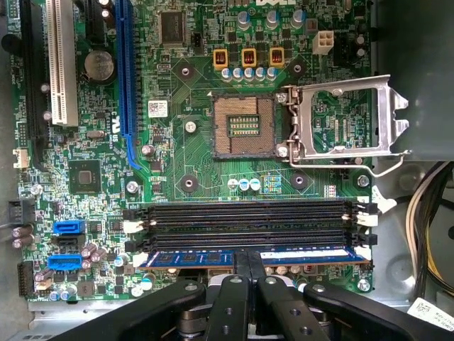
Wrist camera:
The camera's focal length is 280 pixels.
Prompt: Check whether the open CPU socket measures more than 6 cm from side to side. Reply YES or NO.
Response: NO

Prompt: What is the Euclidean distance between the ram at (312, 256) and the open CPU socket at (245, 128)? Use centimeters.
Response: 9.3 cm or so.

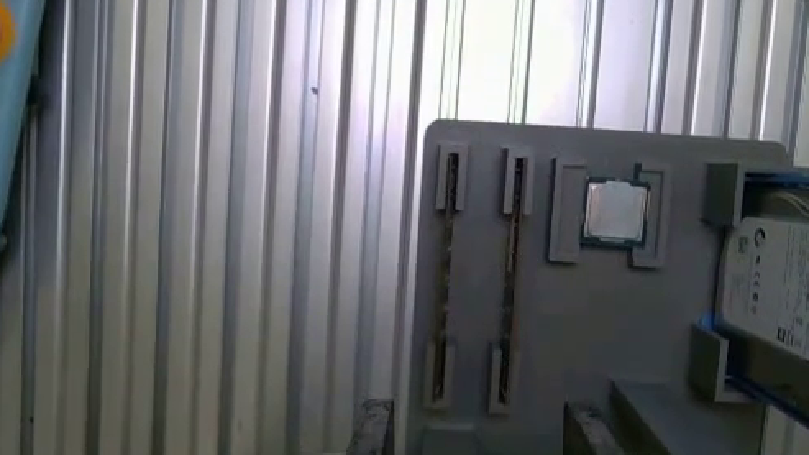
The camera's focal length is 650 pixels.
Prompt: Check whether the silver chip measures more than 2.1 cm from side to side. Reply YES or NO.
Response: YES

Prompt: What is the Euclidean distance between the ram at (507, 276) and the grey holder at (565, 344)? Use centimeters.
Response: 5.2 cm or so.

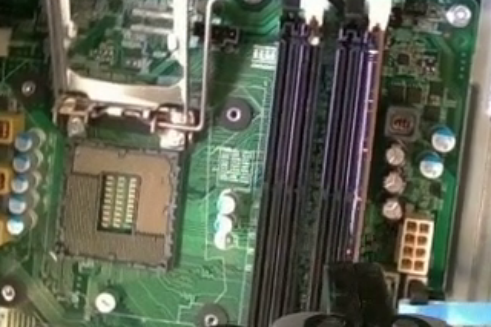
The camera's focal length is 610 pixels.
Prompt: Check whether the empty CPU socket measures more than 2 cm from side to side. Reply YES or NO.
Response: YES

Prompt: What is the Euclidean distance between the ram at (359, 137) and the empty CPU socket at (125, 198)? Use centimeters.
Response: 8.8 cm or so.

